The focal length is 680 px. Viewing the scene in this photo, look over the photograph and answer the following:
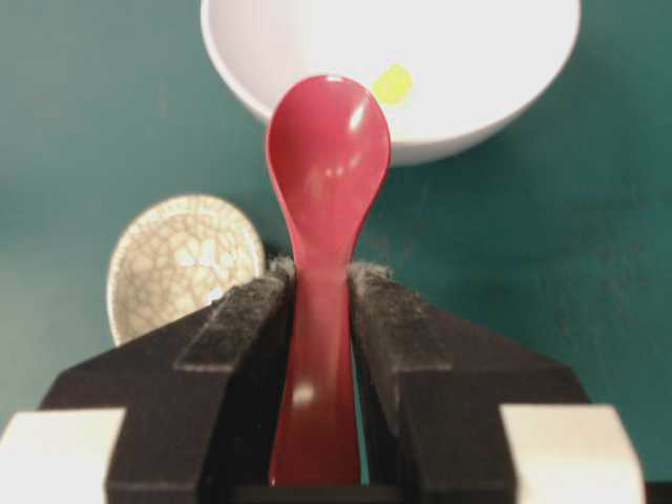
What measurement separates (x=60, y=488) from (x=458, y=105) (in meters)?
0.269

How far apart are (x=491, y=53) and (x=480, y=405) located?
0.867 ft

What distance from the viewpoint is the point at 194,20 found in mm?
353

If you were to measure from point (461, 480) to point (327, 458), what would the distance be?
5.4 centimetres

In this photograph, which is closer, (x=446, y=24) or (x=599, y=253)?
(x=599, y=253)

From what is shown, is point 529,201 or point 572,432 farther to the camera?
point 529,201

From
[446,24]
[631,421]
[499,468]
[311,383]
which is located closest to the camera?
[499,468]

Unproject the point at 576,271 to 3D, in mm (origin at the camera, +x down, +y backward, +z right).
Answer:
(4, -284, 101)

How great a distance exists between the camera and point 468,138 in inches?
9.75

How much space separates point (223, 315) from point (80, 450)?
43 mm

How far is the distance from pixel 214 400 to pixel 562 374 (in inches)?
1.77

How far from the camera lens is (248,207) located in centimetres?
30.1

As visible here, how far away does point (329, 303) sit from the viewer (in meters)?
0.155

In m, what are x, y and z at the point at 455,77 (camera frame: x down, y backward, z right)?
(-0.085, -0.318, 0.057)

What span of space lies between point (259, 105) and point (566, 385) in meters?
0.182

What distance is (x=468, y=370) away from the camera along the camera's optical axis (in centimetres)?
9.2

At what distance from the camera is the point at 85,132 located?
0.322 metres

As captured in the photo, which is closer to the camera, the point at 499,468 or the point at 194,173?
the point at 499,468

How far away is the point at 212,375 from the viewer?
0.303ft

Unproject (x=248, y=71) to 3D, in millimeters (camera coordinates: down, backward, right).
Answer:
(-79, -287, -36)

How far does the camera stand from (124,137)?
320 millimetres

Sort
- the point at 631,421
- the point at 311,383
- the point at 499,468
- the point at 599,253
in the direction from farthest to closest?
1. the point at 599,253
2. the point at 631,421
3. the point at 311,383
4. the point at 499,468

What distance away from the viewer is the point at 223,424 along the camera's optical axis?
85 mm
